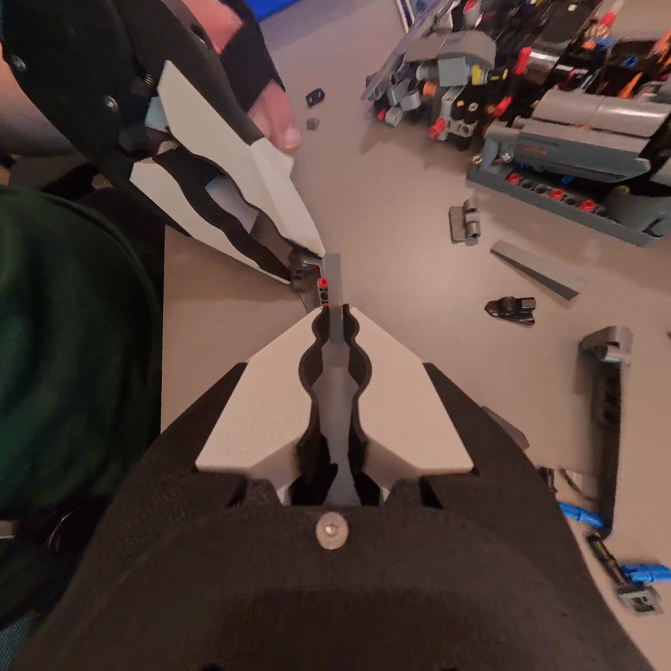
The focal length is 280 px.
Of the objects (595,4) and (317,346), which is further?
(595,4)

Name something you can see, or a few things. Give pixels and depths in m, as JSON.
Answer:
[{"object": "thin flat grey tile", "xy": [333, 287], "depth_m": 0.150}, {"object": "grey table", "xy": [399, 225], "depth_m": 0.184}, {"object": "long grey beam", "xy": [606, 384], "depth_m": 0.128}, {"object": "sub-assembly", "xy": [310, 277], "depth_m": 0.183}, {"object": "wedge tile", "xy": [533, 268], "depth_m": 0.151}]

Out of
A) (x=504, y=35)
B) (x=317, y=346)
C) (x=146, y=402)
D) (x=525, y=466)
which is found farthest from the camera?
(x=146, y=402)

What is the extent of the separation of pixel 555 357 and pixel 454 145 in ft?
0.492

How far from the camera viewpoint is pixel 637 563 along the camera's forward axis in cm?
11.5

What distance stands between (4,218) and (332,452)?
234 millimetres

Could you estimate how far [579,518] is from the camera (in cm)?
12.0

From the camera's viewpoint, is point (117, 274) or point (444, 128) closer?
point (444, 128)

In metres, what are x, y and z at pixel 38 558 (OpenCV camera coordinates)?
(-0.178, 0.134, 0.169)

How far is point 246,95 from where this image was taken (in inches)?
5.33

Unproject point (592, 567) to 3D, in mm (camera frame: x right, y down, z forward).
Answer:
(108, 98, 119)

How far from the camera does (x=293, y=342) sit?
0.104 meters

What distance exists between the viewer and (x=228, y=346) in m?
0.188

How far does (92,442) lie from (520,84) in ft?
1.056

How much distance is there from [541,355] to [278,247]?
172mm

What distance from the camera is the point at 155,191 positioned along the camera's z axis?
15.5 cm

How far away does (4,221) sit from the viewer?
0.164 metres

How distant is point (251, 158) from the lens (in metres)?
0.130
